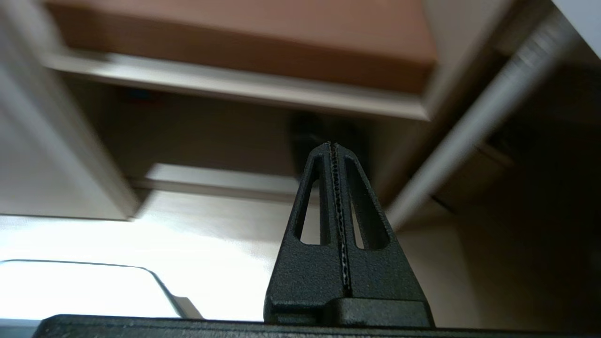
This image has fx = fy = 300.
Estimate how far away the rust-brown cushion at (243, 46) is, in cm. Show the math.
Actual span ≈ 65.7 cm
Edges: (69, 46), (434, 46)
Span in the image = 434 − 69 = 365 px
Distance = focal length × actual span ÷ span in the image = 300 × 65.7 ÷ 365 = 54.0 cm
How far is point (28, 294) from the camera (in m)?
0.490
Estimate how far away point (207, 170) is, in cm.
84.8
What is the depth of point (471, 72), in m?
0.482
